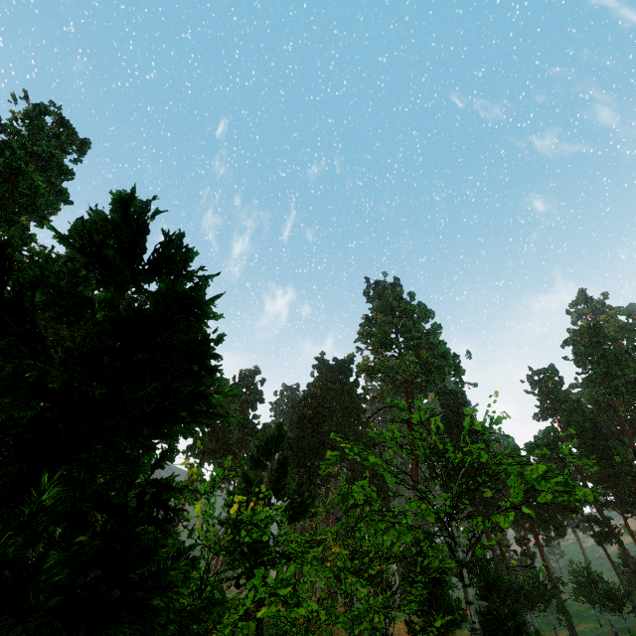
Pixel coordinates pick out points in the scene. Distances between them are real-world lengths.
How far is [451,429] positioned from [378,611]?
45.8 metres

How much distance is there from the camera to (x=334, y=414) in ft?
170

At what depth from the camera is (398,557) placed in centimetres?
1419

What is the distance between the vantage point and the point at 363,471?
5509 cm

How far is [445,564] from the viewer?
521 inches

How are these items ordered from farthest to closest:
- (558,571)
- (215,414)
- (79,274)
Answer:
(558,571)
(79,274)
(215,414)

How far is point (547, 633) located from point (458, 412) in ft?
116

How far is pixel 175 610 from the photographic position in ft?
11.0

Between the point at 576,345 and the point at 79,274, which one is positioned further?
the point at 576,345

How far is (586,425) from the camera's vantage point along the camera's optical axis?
166 feet

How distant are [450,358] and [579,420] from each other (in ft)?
81.7

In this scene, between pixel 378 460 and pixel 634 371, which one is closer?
pixel 378 460

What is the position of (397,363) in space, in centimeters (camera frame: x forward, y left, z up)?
(5028, -1265, -715)

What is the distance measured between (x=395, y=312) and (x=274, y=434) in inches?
1730

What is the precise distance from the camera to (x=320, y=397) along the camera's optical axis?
47.0 metres

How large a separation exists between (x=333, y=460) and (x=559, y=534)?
5068cm

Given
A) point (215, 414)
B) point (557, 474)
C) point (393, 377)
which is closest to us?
point (215, 414)

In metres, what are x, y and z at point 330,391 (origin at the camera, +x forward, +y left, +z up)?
(56.75, -2.22, -13.03)

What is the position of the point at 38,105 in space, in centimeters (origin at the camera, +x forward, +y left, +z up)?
(3647, 3208, 2433)

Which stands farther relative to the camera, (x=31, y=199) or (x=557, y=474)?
(x=31, y=199)

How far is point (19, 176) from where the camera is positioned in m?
23.8

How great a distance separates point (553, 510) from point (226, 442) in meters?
54.1

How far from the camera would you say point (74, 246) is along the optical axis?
4316 millimetres
